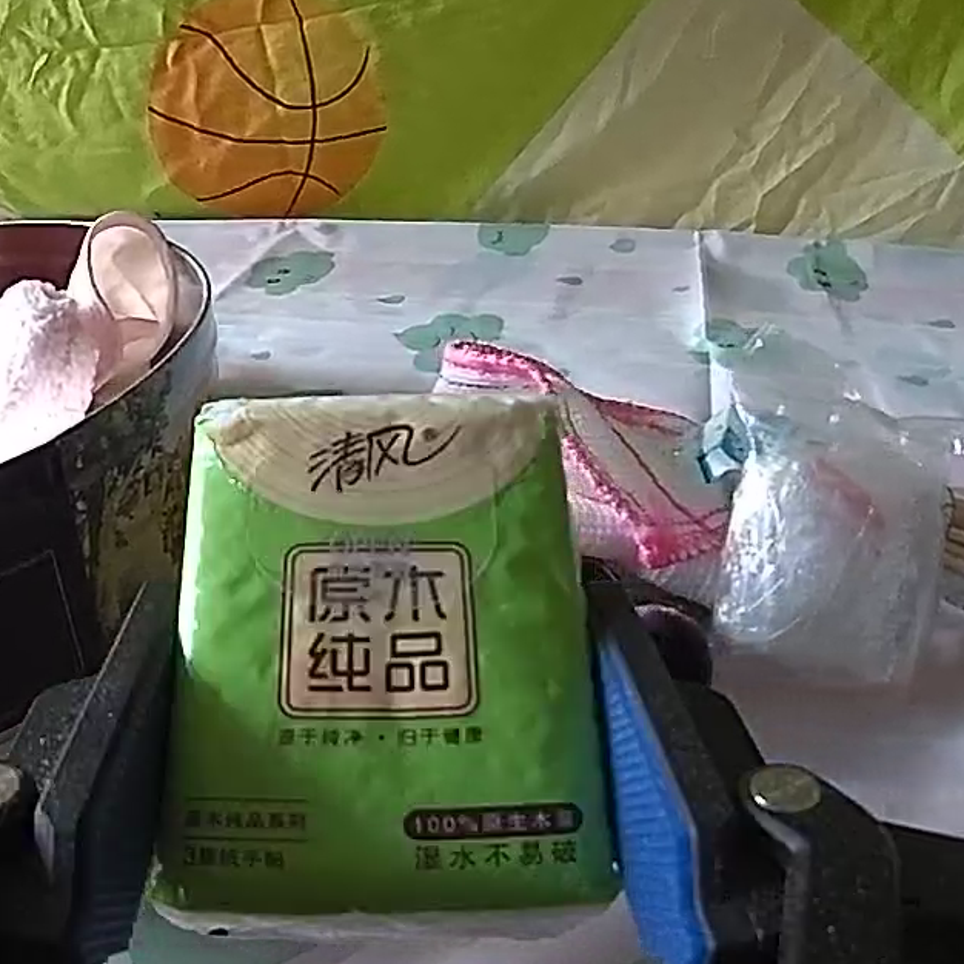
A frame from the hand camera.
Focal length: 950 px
<question>Does a rightward nudge carry the pink-edged cloth at pixel (644, 505) toward the centre or away from the centre of the image?
a: toward the centre b: away from the centre</question>
<answer>b</answer>
<question>If only the left half of the picture were blacked out, would the pink-edged cloth at pixel (644, 505) be mostly blacked out too?
a: no b: yes</question>
<answer>a</answer>
